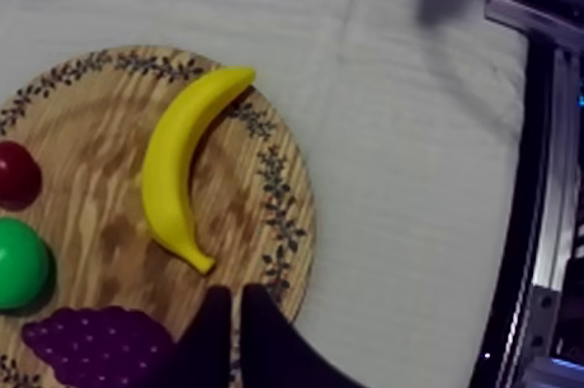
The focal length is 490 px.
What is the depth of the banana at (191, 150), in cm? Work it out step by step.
True size ≈ 14.2 cm
Endpoints: (170, 250), (209, 72)
Apparent size = sqrt((209 - 170)^2 + (250 - 72)^2) = 182 px
Distance = focal length * true size / apparent size = 490 * 14.2 / 182 = 38.2 cm
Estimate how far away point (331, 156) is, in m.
0.372
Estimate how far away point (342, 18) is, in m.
0.408
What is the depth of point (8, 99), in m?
0.437
